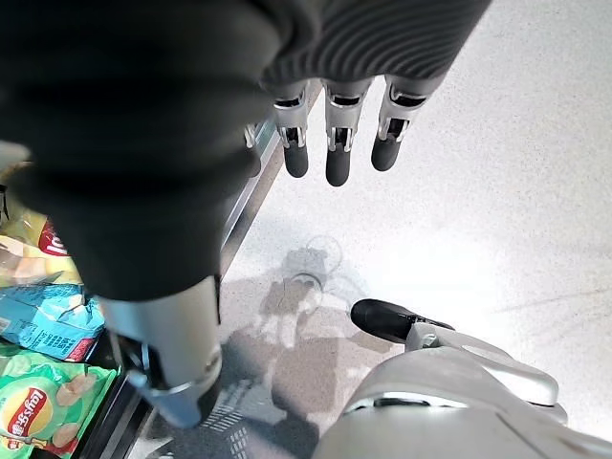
### Are the camera and the surface at (x=448, y=378) separated by more than 400mm? Write 1 for yes and 0 for no.
0

### What's the depth of the surface at (x=485, y=37) in this frame (mm)?
667mm.

### How far does the camera sit from the surface at (x=494, y=424) (mm)?
144mm.

### Check: the surface at (x=120, y=348) nearer than 40mm to camera? Write 1 for yes and 0 for no.
0

### Which is at less depth: the surface at (x=269, y=362) or the surface at (x=21, y=295)?
The surface at (x=21, y=295).

### Is the gap between the camera and the surface at (x=552, y=101) smaller than 300mm? Write 1 for yes and 0 for no.
0

